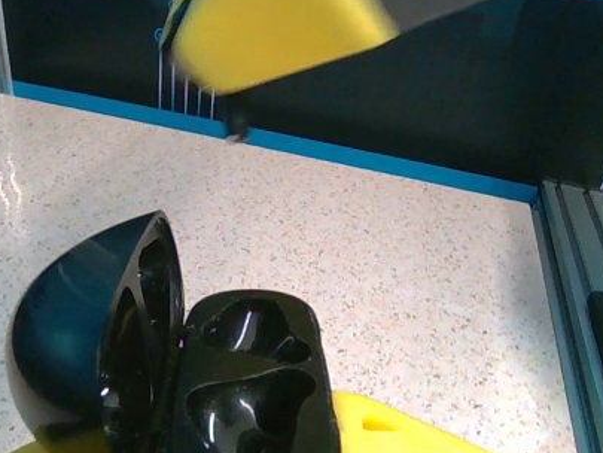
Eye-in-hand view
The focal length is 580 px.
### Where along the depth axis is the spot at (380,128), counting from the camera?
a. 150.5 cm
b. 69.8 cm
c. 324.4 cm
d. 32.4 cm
b

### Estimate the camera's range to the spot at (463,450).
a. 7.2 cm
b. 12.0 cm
a

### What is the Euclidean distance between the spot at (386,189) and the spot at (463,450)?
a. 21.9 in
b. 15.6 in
a

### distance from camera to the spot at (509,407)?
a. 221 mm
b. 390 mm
b

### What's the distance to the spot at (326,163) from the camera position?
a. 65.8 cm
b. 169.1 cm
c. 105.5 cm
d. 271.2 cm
a

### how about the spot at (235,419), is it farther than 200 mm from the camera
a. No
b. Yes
a

